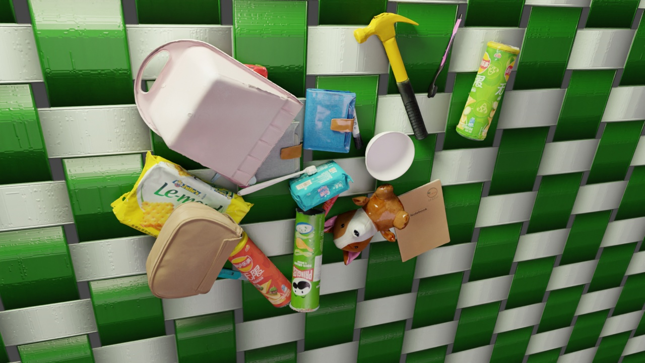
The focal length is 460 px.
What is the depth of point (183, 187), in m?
0.92
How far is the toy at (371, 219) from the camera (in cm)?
109.3
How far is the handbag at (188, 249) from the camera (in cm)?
92.0
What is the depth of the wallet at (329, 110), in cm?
98.3
